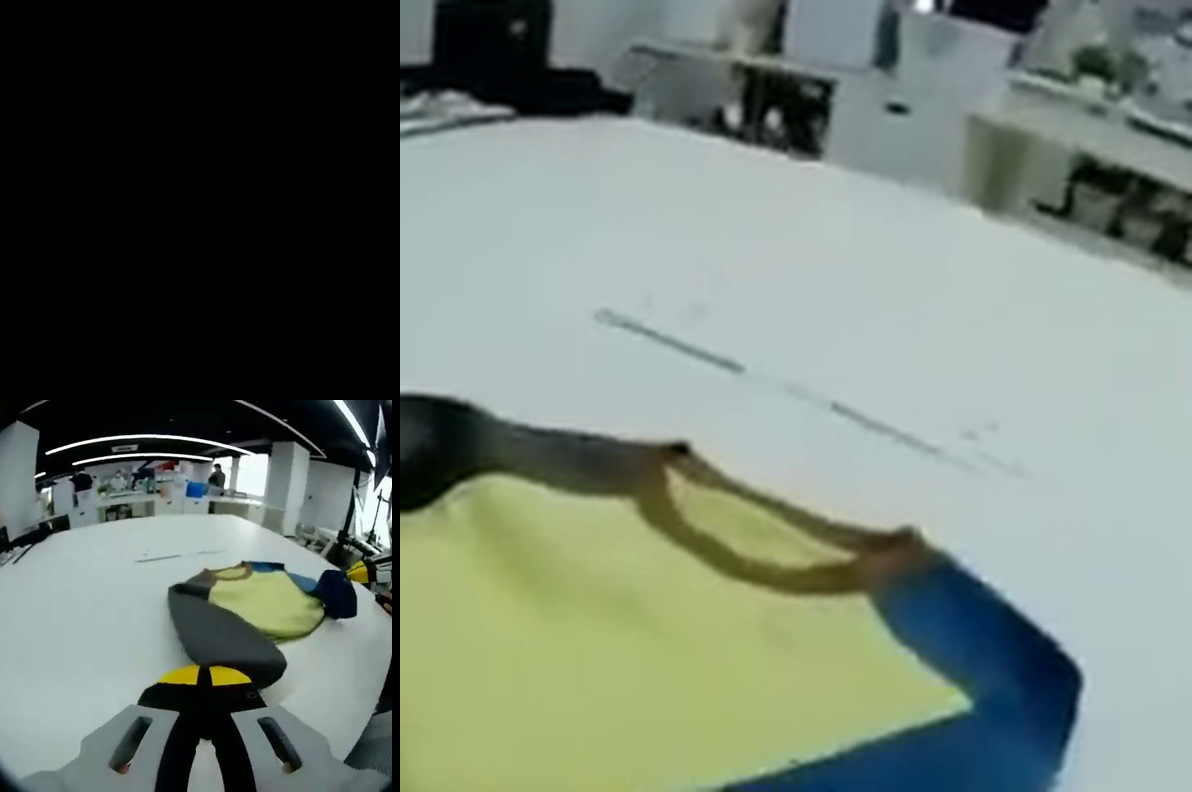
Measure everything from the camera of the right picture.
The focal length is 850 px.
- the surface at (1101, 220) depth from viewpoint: 187.3 in
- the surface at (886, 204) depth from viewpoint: 38.8 in
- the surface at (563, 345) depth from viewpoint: 20.3 in
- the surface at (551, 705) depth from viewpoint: 10.4 in
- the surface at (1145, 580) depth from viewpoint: 15.8 in
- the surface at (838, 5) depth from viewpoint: 94.3 in
